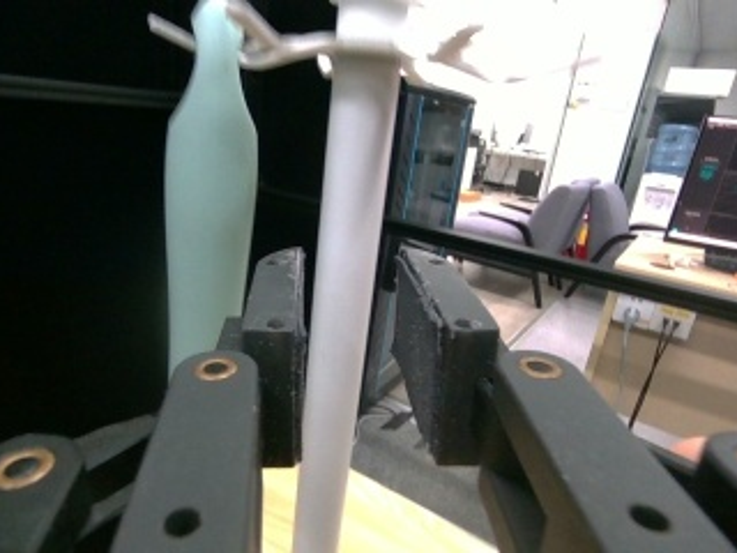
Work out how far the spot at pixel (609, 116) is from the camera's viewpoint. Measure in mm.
Around 4554 millimetres

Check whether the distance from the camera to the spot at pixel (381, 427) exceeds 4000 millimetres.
Nope

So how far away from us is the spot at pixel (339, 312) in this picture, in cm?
Around 15.9 centimetres

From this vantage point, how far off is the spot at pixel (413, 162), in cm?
Around 160.7 centimetres

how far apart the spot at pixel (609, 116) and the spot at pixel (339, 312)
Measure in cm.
Around 506.7 centimetres

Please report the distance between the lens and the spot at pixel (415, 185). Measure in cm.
Around 167.8 centimetres

